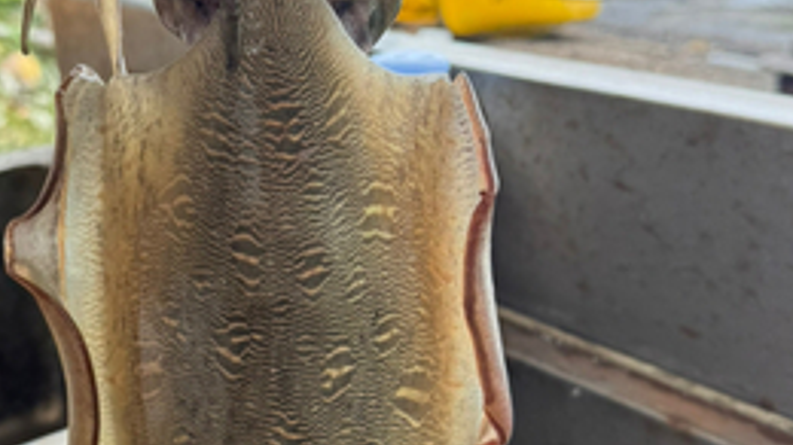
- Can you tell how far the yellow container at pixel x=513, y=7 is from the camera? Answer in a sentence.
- The z-distance from the camera to the yellow container at pixel x=513, y=7 is 4.01 meters.
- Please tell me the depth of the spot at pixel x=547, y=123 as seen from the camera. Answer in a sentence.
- The distance from the camera to the spot at pixel x=547, y=123 is 2.97 meters.
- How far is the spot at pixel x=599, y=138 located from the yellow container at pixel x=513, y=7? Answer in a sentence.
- The straight-line distance between the spot at pixel x=599, y=138 and the yellow container at pixel x=513, y=7 is 1.23 meters.
